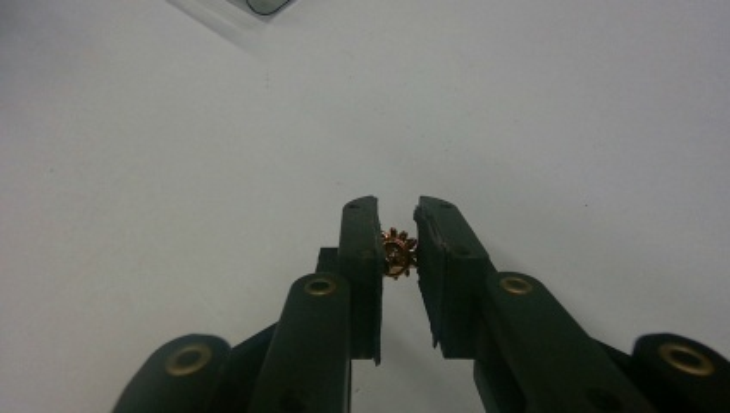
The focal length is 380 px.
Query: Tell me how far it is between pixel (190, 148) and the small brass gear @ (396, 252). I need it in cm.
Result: The distance is about 14.2 cm.
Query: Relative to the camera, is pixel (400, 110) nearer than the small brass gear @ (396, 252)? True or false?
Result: false
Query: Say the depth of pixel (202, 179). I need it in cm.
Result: Its depth is about 18.3 cm.
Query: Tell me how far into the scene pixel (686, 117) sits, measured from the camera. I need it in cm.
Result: Approximately 16.7 cm.
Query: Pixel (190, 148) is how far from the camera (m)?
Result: I'd estimate 0.193 m.
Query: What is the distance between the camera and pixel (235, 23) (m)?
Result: 0.237 m.
